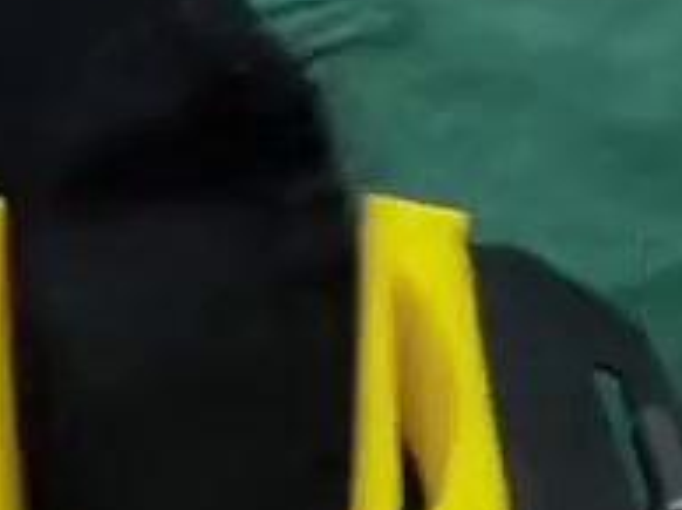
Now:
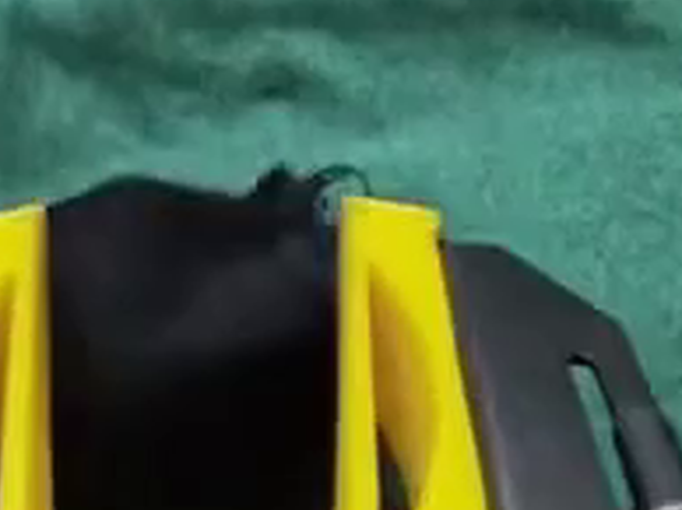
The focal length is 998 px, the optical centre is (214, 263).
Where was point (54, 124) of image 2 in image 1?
out of view
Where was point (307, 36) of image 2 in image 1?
out of view
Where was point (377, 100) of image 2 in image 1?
out of view
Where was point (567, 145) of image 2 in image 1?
out of view
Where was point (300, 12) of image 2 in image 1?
out of view
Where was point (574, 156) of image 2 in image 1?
out of view
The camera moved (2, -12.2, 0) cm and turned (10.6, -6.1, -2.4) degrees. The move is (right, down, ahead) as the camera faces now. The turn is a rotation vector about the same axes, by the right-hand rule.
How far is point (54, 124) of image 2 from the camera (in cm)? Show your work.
Same point in image 1: out of view, so can't triangulate
Depth by eye ≈ 31.0 cm
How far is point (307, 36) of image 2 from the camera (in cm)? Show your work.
Same point in image 1: out of view, so can't triangulate
Depth by eye ≈ 31.7 cm
